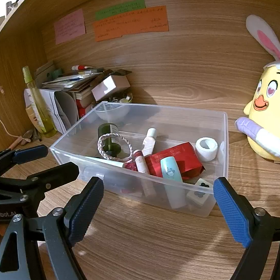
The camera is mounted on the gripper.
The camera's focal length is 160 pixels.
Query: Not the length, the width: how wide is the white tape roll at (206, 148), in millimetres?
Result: Close to 37 millimetres.
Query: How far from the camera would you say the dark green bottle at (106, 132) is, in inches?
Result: The camera is 10.7 inches from the dark green bottle at (106, 132).
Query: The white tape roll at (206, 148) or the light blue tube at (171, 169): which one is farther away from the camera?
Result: I think the white tape roll.
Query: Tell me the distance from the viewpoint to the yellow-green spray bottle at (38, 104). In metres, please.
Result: Estimated at 0.327 metres.
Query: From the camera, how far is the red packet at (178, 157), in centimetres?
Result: I'd estimate 24.3 centimetres.
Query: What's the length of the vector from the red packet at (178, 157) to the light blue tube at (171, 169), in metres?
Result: Around 0.035 metres.
